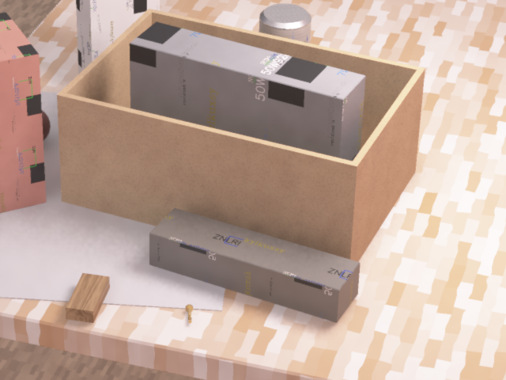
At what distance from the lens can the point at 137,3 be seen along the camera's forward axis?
1.775 meters

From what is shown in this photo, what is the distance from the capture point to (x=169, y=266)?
1520mm

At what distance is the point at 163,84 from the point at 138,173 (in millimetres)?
88

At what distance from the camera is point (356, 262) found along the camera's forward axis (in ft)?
4.858

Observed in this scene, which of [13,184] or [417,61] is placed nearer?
[13,184]

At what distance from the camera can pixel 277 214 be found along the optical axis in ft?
4.992

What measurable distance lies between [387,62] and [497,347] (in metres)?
0.330

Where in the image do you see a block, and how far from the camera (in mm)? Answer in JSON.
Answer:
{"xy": [88, 298], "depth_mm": 1465}

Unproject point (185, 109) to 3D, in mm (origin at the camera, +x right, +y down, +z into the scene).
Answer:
(-64, -76, 1562)

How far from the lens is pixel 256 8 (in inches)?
78.18

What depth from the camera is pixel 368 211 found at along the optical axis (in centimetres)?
153.8

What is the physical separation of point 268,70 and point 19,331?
1.075 feet

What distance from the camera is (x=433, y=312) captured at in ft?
4.869

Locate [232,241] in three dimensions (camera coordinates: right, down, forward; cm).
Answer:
(-1.8, 4.7, 150.4)

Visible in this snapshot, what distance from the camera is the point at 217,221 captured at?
153.0 centimetres

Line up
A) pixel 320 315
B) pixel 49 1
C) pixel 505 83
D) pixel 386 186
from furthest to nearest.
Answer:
pixel 49 1 → pixel 505 83 → pixel 386 186 → pixel 320 315

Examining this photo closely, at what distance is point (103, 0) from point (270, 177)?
0.359m

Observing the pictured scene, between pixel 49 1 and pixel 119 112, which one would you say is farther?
pixel 49 1
